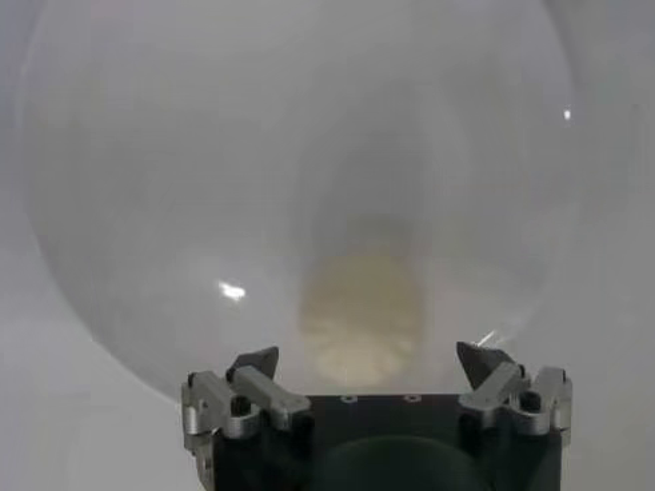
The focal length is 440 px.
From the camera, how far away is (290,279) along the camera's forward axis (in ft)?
0.92

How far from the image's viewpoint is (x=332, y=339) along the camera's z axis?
28.9 cm

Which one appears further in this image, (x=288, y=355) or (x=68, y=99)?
(x=288, y=355)

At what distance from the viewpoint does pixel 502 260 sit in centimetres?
28.0

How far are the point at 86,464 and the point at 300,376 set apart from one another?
0.510 feet

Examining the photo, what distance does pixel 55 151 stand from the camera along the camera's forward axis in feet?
0.81

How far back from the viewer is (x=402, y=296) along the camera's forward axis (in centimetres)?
28.5

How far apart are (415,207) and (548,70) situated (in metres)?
0.11

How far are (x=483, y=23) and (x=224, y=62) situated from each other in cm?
14.9

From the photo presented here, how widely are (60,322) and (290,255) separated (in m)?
0.15

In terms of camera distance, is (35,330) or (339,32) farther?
(35,330)

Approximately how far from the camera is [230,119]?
25.8 centimetres

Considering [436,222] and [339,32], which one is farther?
[436,222]

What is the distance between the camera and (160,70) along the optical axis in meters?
0.25

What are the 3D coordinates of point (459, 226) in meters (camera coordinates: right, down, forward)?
(0.085, -0.012, 0.277)

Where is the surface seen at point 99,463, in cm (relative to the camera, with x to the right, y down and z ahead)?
(-15.2, 14.6, 29.7)

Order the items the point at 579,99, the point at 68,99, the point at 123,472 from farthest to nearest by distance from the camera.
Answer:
the point at 123,472 → the point at 579,99 → the point at 68,99

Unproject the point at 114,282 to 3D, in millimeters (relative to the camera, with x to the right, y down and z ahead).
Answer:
(-128, 22, 270)

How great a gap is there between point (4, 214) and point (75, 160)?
57 millimetres

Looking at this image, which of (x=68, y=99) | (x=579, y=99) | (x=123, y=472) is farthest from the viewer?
(x=123, y=472)

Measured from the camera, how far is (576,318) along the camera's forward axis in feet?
0.99

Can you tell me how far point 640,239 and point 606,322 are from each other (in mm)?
63

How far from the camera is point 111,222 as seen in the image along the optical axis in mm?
263
